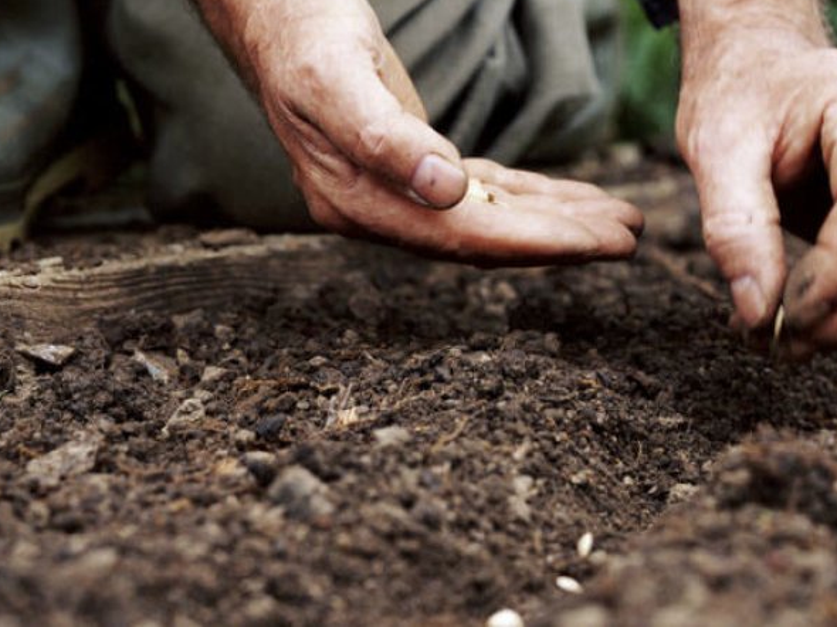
**Question:** Can you tell whether the small stone in soil at pixel column 301, row 494 is broader than 4 centimetres?
1. No
2. Yes
**Answer:** 1

**Question:** length the pebble at pixel column 65, row 461 please
1. 3.1 centimetres
2. 4.6 centimetres
**Answer:** 1

